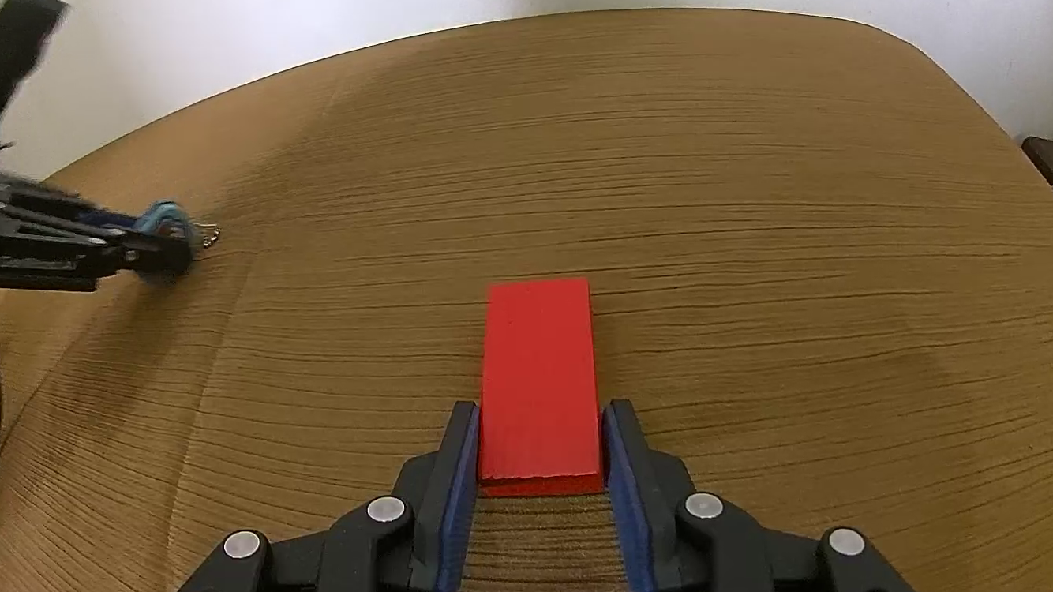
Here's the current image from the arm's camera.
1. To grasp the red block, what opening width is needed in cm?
3.0 cm
